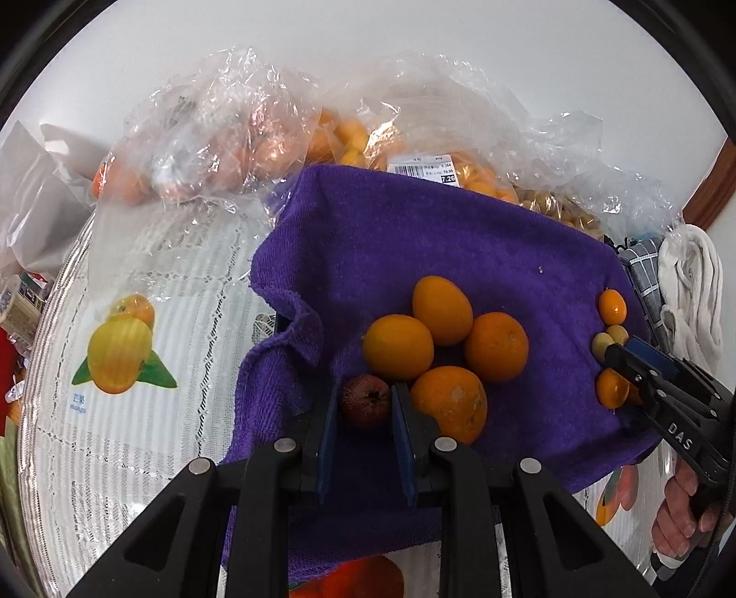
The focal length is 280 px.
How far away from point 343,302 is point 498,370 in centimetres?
9.4

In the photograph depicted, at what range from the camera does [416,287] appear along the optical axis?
15.4 centimetres

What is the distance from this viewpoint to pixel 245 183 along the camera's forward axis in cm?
16.3

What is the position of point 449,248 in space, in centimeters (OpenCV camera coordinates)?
(6.4, -5.2, 19.8)

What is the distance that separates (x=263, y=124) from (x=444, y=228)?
157mm

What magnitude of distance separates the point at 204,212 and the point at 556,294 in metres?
0.29

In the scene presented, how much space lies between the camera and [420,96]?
0.18 meters

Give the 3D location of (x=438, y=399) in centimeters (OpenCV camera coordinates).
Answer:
(3.1, 3.3, 11.0)

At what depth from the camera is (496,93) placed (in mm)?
178

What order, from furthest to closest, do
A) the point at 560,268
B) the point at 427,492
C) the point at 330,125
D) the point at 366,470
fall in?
1. the point at 560,268
2. the point at 330,125
3. the point at 366,470
4. the point at 427,492

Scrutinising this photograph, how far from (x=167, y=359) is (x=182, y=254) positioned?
0.245 feet

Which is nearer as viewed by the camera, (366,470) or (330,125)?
(366,470)

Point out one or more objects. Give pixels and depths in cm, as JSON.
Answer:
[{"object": "small dark red fruit", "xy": [365, 400], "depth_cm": 11.4}, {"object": "tablecloth", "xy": [120, 345], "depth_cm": 12.4}, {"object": "purple towel", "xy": [414, 239], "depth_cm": 19.2}]

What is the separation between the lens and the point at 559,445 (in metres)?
0.14

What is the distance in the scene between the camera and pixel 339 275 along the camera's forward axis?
166mm

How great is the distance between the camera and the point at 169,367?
0.13 meters

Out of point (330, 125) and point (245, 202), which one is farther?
point (330, 125)

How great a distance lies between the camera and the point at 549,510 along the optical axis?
0.167 feet
